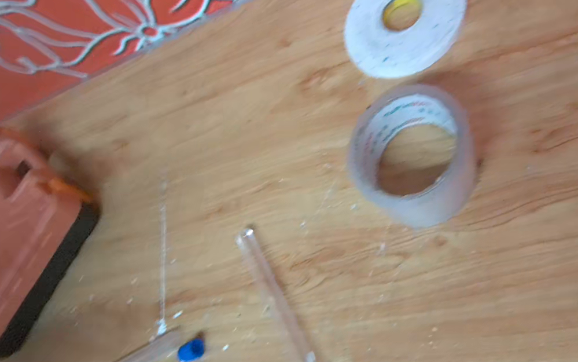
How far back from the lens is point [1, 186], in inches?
That's 22.0 in.

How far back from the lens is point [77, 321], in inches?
That's 18.8 in.

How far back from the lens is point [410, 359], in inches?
That's 10.5 in.

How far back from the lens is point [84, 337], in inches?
That's 18.2 in.

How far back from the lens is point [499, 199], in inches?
That's 10.6 in.

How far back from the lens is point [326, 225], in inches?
That's 13.6 in.

